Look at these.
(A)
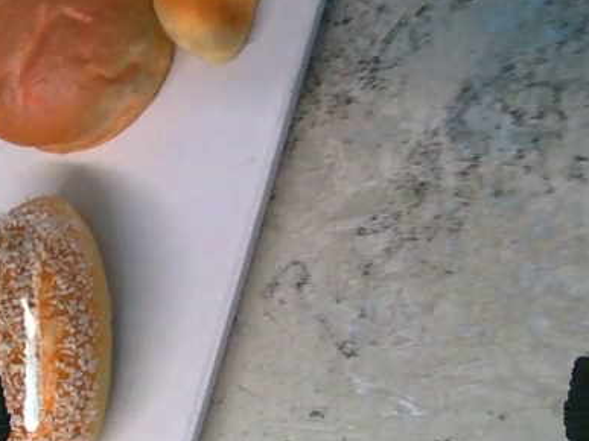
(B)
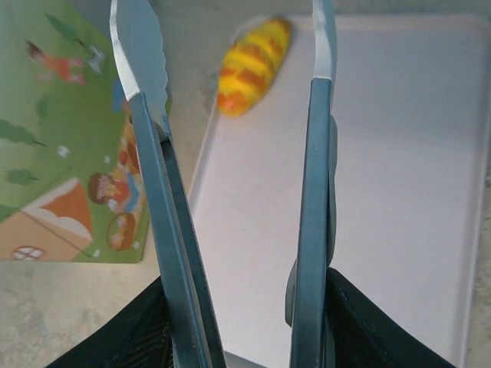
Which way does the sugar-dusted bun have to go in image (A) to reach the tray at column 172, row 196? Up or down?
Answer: up
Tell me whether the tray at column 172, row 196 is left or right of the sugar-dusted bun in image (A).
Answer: right
